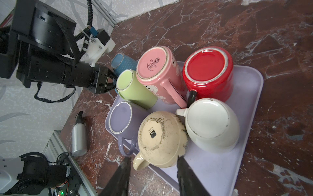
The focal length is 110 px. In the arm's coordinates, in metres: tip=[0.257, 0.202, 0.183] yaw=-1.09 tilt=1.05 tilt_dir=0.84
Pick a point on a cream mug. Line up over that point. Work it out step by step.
Cream mug: pixel (161, 139)
Going straight down, the gripper lands at: (195, 160)
Error right in the picture: about -0.030 m
Error up in the picture: about 0.030 m
Picture right, in the arm's axes = (cos(yaw), sin(yaw)) = (cos(-1.09), sin(-1.09)) = (0.462, -0.887)
Picture up, in the arm's axes = (-sin(yaw), cos(yaw)) = (0.887, 0.462)
Move = error right * picture right + error up * picture up = -0.030 * (0.462, -0.887) + 0.030 * (0.887, 0.462) = (0.013, 0.040) m
Goal = tip + move = (0.257, 0.202) + (0.013, 0.040) = (0.270, 0.242) m
Length of the move = sqrt(0.013^2 + 0.040^2) = 0.042 m
Lined up already (within 0.02 m)? 0.042 >= 0.02, so no
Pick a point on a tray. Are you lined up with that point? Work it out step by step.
Tray: pixel (220, 169)
Going straight down, the gripper lands at: (195, 160)
Error right in the picture: about 0.041 m
Error up in the picture: about -0.014 m
Picture right, in the arm's axes = (cos(yaw), sin(yaw)) = (cos(-1.09), sin(-1.09)) = (0.462, -0.887)
Picture up, in the arm's axes = (-sin(yaw), cos(yaw)) = (0.887, 0.462)
Move = error right * picture right + error up * picture up = 0.041 * (0.462, -0.887) + (-0.014) * (0.887, 0.462) = (0.007, -0.043) m
Goal = tip + move = (0.257, 0.202) + (0.007, -0.043) = (0.264, 0.159) m
Length of the move = sqrt(0.007^2 + (-0.043)^2) = 0.044 m
Lined up (within 0.02 m)? 0.044 >= 0.02, so no
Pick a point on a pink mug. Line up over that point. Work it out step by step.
Pink mug: pixel (157, 72)
Going straight down, the gripper lands at: (195, 160)
Error right in the picture: about -0.018 m
Error up in the picture: about 0.137 m
Picture right, in the arm's axes = (cos(yaw), sin(yaw)) = (cos(-1.09), sin(-1.09)) = (0.462, -0.887)
Picture up, in the arm's axes = (-sin(yaw), cos(yaw)) = (0.887, 0.462)
Move = error right * picture right + error up * picture up = -0.018 * (0.462, -0.887) + 0.137 * (0.887, 0.462) = (0.113, 0.079) m
Goal = tip + move = (0.257, 0.202) + (0.113, 0.079) = (0.370, 0.281) m
Length of the move = sqrt(0.113^2 + 0.079^2) = 0.138 m
Lined up already (within 0.02 m)? 0.138 >= 0.02, so no
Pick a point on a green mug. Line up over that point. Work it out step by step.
Green mug: pixel (135, 88)
Going straight down, the gripper lands at: (195, 160)
Error right in the picture: about -0.093 m
Error up in the picture: about 0.144 m
Picture right, in the arm's axes = (cos(yaw), sin(yaw)) = (cos(-1.09), sin(-1.09)) = (0.462, -0.887)
Picture up, in the arm's axes = (-sin(yaw), cos(yaw)) = (0.887, 0.462)
Move = error right * picture right + error up * picture up = -0.093 * (0.462, -0.887) + 0.144 * (0.887, 0.462) = (0.085, 0.149) m
Goal = tip + move = (0.257, 0.202) + (0.085, 0.149) = (0.342, 0.351) m
Length of the move = sqrt(0.085^2 + 0.149^2) = 0.172 m
Lined up already (within 0.02 m)? 0.172 >= 0.02, so no
